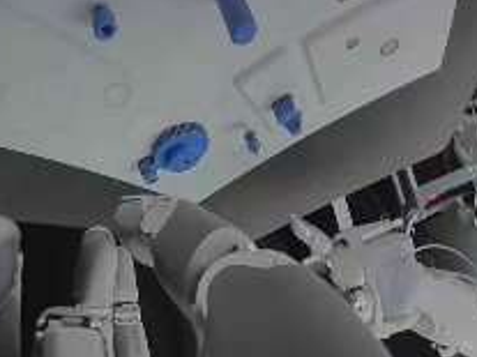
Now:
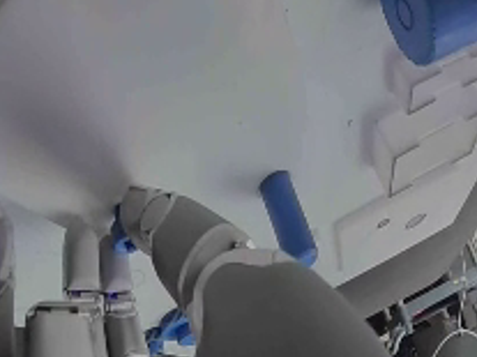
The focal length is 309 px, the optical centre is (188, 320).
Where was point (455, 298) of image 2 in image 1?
[470, 187]
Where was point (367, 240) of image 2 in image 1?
[341, 64]
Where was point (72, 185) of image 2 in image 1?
out of view
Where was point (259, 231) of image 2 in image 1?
[222, 34]
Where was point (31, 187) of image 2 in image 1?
out of view
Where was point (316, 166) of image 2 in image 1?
out of view
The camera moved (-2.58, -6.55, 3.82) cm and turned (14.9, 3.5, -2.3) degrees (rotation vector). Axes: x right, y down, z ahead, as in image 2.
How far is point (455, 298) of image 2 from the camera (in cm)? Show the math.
Same point in image 1: (470, 187)
Lens distortion: too large to triangulate
Estimated depth ≈ 112.9 cm
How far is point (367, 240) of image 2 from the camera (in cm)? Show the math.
Same point in image 1: (341, 64)
Lens distortion: too large to triangulate
Estimated depth ≈ 25.5 cm
